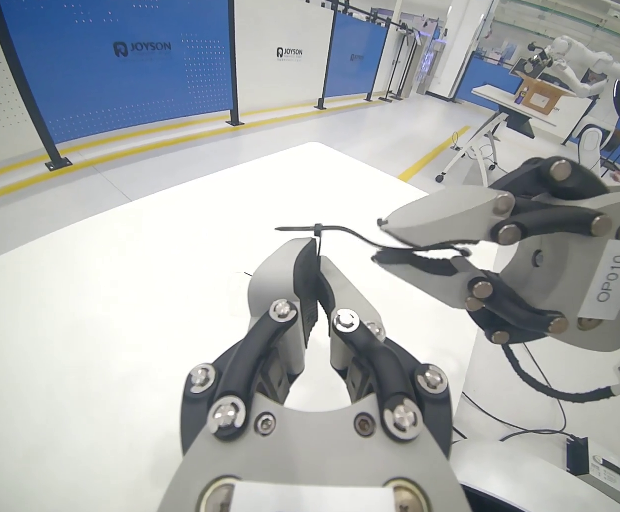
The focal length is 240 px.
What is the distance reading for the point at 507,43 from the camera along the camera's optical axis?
12.469ft

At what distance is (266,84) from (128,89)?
134.7cm

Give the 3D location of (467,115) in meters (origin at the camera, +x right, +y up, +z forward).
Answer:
(2.885, 2.587, 4.172)

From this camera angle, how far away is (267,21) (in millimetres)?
2062

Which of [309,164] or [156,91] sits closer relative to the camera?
[309,164]

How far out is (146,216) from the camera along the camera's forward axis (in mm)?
414

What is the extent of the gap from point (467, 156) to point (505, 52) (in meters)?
3.342

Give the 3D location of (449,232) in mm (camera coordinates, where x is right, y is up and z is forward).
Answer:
(55, 9, 93)

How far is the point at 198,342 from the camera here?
0.282 metres

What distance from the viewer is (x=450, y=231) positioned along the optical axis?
0.304ft

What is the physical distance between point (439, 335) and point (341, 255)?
19.2 centimetres

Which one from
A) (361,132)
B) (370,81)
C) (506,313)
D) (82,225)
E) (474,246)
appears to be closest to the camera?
(506,313)

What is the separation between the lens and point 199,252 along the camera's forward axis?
1.236 ft

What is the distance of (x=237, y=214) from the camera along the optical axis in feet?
1.493

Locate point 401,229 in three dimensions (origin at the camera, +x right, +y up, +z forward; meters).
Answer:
(0.038, 0.011, 0.099)

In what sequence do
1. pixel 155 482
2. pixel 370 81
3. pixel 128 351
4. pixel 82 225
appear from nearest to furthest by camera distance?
pixel 155 482
pixel 128 351
pixel 82 225
pixel 370 81

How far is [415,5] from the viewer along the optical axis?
152.91 inches

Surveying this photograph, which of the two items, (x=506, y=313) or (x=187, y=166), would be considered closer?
(x=506, y=313)

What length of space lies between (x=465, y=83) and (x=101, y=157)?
597.7 centimetres

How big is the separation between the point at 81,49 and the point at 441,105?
5369 mm

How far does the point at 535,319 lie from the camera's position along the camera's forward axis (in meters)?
0.093

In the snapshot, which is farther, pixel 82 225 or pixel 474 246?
pixel 474 246

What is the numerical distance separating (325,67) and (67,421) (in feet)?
12.047
